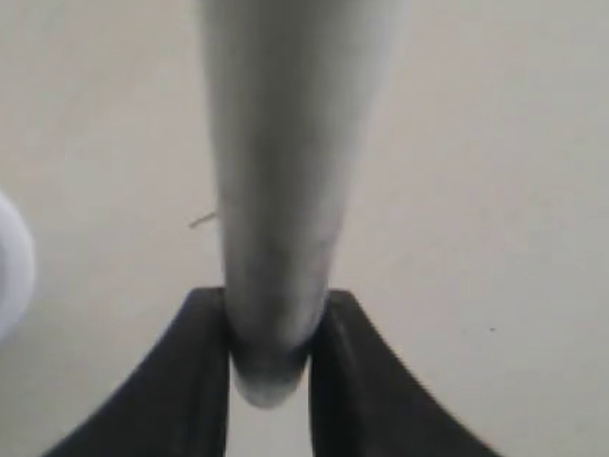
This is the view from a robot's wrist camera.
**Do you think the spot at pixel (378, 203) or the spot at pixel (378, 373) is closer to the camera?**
The spot at pixel (378, 373).

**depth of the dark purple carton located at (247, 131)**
This image doesn't seem to have a dark purple carton in it.

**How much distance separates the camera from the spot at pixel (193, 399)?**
8.4cm.

